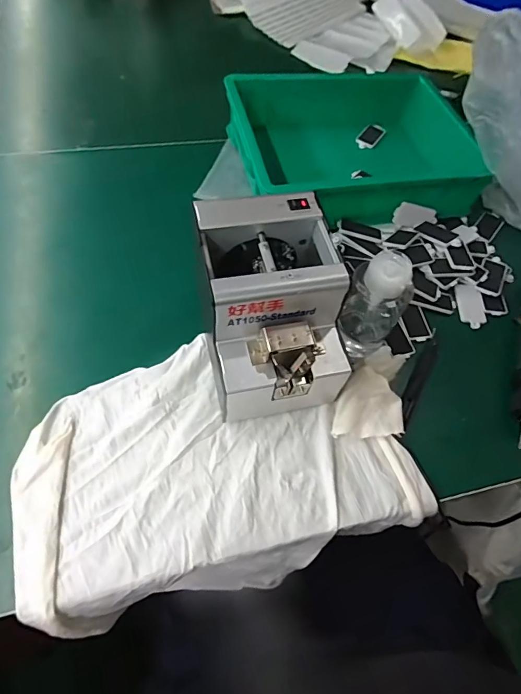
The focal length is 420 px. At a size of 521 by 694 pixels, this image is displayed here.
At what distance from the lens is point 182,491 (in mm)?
404

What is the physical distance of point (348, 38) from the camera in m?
0.83

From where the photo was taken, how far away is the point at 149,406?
0.44m

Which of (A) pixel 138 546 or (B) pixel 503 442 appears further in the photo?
(B) pixel 503 442

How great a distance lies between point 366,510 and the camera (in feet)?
1.34

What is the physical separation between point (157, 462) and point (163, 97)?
649 mm

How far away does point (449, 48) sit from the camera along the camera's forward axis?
0.82 meters

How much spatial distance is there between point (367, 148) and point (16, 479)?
66.6cm

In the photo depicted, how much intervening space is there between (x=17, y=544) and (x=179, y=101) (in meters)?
0.70

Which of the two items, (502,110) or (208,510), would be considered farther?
(502,110)

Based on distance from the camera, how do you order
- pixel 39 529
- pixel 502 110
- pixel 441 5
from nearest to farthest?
1. pixel 39 529
2. pixel 502 110
3. pixel 441 5

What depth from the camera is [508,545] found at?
2.697ft

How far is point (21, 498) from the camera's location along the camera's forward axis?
380 mm

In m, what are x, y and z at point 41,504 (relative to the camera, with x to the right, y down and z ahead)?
(-0.199, 0.143, 0.378)

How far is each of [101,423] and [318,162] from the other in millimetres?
507

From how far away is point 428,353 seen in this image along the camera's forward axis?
49.9cm

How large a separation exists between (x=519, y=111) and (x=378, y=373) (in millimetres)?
348

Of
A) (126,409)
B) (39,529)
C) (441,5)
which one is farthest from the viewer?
(441,5)

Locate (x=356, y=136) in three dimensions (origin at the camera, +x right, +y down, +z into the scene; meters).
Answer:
(0.162, -0.357, 0.704)

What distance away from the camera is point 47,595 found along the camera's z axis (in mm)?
348

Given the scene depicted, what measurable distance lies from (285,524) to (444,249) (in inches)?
15.89

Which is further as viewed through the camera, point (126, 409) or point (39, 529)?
point (126, 409)

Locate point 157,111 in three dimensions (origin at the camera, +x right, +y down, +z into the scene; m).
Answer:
(-0.175, -0.401, 0.707)
